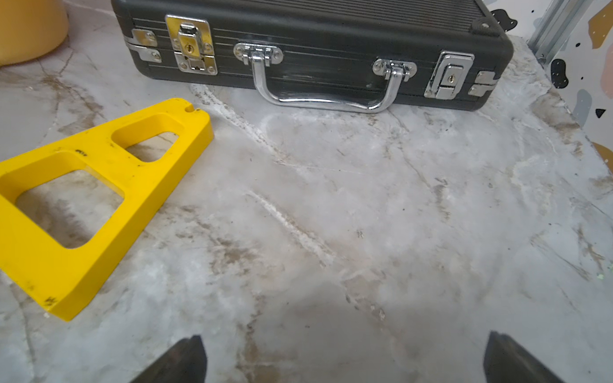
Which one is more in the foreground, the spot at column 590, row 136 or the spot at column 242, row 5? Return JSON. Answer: {"value": "spot at column 242, row 5"}
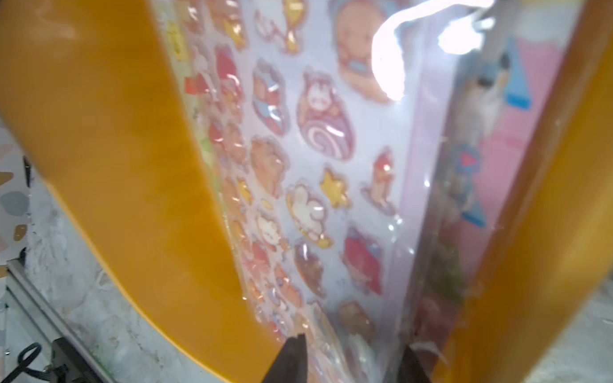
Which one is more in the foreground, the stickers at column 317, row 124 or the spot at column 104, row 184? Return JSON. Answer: {"value": "stickers at column 317, row 124"}
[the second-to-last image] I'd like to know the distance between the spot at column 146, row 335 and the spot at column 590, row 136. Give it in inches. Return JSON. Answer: {"value_in": 18.3}
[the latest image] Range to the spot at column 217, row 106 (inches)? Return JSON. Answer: {"value_in": 4.3}
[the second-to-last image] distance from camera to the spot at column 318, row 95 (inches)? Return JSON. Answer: {"value_in": 9.6}
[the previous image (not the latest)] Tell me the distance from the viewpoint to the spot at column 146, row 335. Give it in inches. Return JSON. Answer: {"value_in": 6.0}
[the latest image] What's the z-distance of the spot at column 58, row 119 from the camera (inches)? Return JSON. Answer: {"value_in": 4.9}
